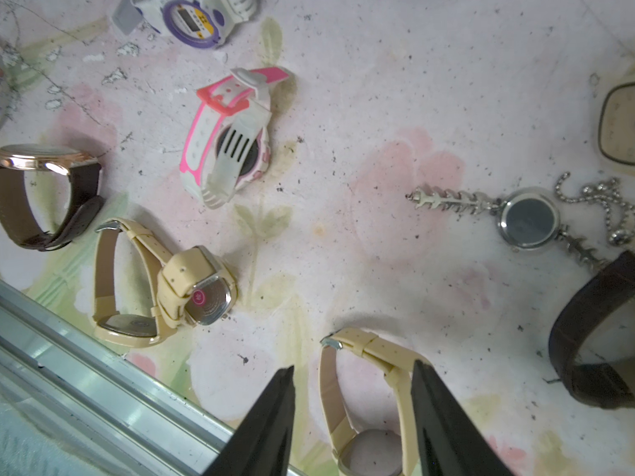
Find the left/right offset of the pink-and-white watch at [228, 140] relative to the tips of the gripper. Measure in mm.

left: 69

Determine how far the end effector tips are from the cream watch at [329, 393]. Measure in mm.

71

vertical gripper-frame offset to the pink-and-white watch at [228, 140]? Measure in mm.

up: 57

Along the approach axis, how far is the pink-and-white watch at [228, 140] ahead of the jaws? Measure in mm.

94

